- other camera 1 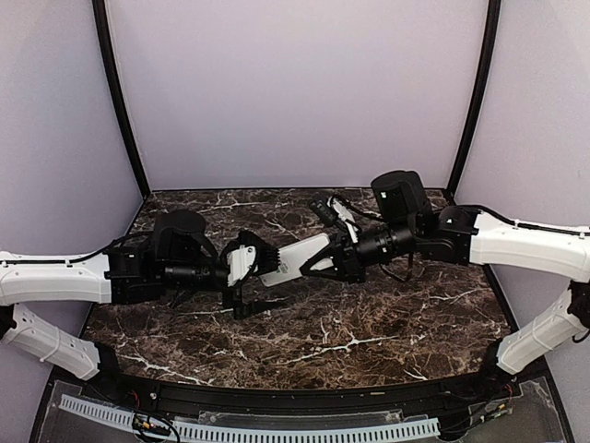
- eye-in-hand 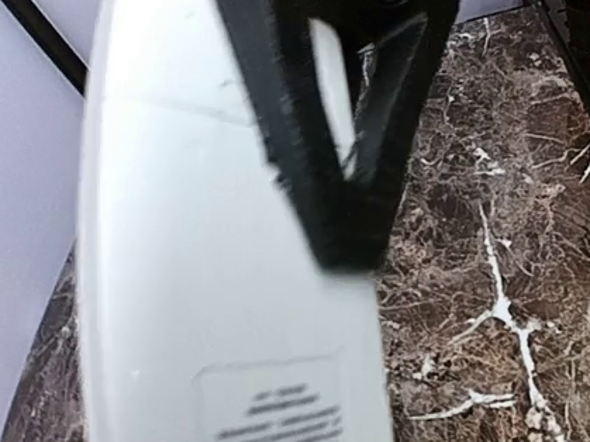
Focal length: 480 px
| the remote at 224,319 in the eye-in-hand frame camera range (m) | 0.070 |
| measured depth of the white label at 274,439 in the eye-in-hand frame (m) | 0.069 |
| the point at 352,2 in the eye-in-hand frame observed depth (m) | 0.097 |
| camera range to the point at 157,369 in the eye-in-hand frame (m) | 0.062 |
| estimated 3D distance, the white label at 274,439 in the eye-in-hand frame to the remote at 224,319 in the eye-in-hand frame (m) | 0.020 |
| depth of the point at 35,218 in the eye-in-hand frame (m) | 0.684 |
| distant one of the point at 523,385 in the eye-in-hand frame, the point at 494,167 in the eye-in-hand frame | point at 494,167 in the eye-in-hand frame |
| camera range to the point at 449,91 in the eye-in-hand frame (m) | 0.491 |
